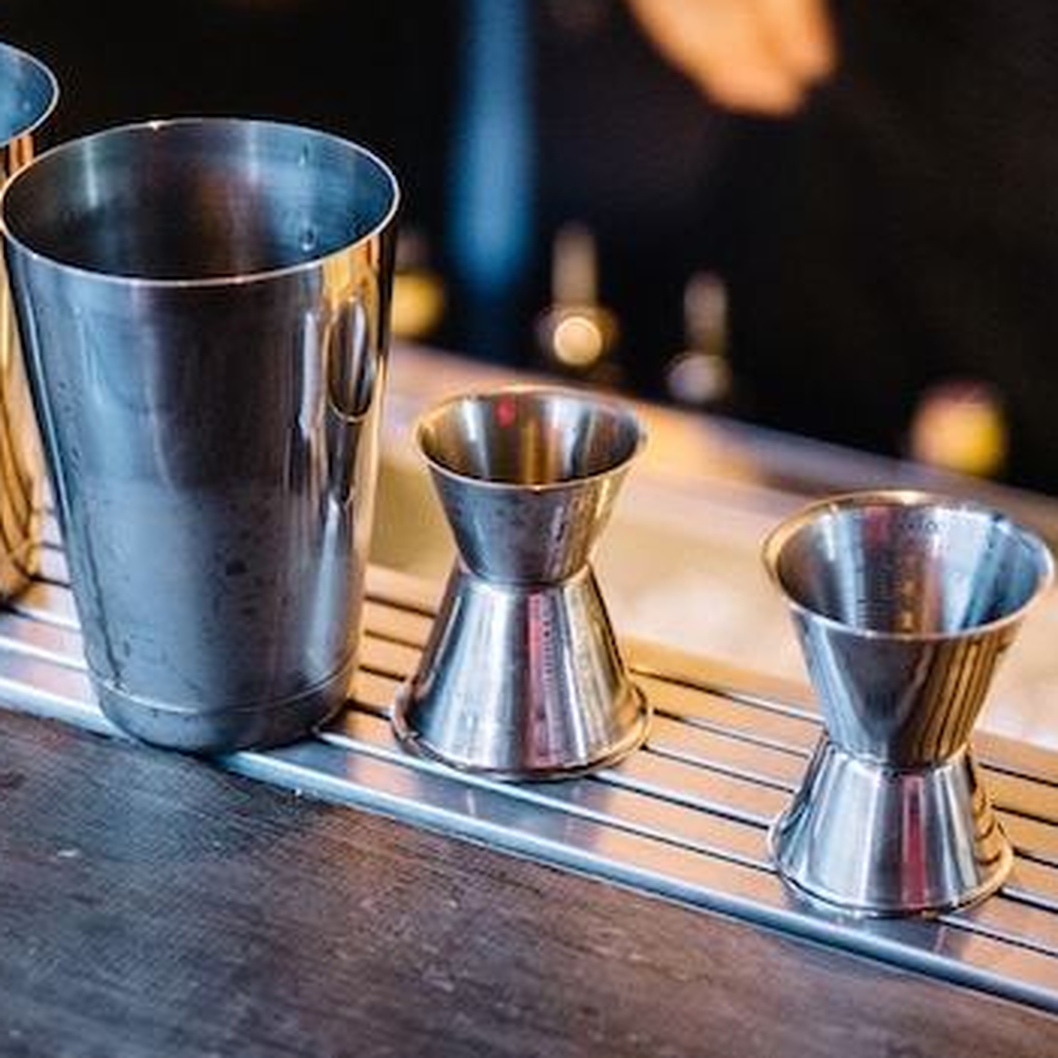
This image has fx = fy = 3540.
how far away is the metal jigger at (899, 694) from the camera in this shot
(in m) 0.69
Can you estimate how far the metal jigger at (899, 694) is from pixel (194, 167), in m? 0.20
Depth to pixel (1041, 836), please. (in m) 0.75
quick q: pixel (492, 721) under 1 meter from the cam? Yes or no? Yes
